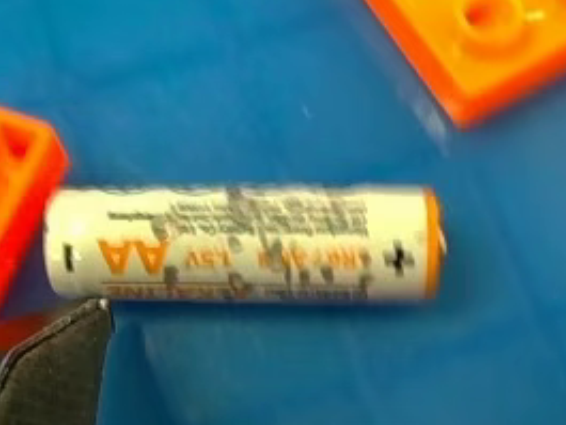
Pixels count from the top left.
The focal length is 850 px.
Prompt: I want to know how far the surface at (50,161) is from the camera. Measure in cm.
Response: Around 11.2 centimeters

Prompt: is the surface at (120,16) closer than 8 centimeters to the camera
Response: No

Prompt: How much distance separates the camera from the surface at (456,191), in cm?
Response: Around 11.9 centimeters

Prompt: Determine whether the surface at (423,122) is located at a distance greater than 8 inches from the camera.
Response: No

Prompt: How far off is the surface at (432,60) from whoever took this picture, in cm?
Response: Around 12.0 centimeters

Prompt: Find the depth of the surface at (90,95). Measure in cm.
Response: Around 12.6 centimeters

